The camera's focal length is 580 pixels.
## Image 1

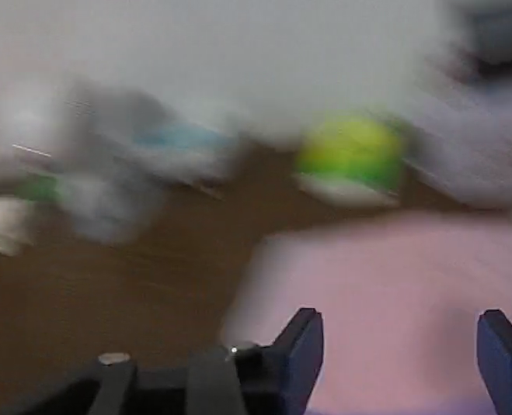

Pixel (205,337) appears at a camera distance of 34.3 centimeters.
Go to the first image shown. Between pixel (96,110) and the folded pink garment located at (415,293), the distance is 26.7 centimeters.
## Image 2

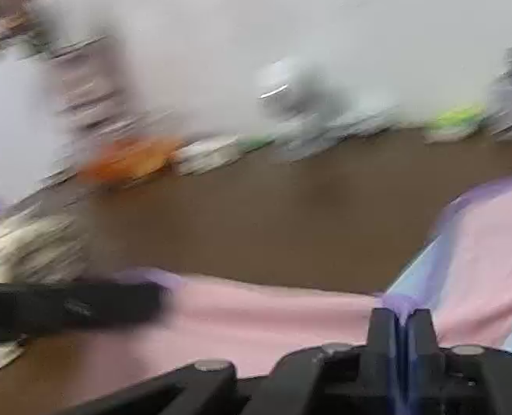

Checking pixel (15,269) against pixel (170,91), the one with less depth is pixel (15,269).
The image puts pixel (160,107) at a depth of 106.6 centimeters.
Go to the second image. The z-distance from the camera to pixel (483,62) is 65.7 centimeters.
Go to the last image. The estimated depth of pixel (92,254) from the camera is 71.4 centimeters.
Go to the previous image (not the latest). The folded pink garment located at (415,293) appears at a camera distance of 29.0 centimeters.
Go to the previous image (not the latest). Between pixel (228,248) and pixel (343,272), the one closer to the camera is pixel (343,272).
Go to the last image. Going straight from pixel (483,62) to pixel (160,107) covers 61.4 centimeters.
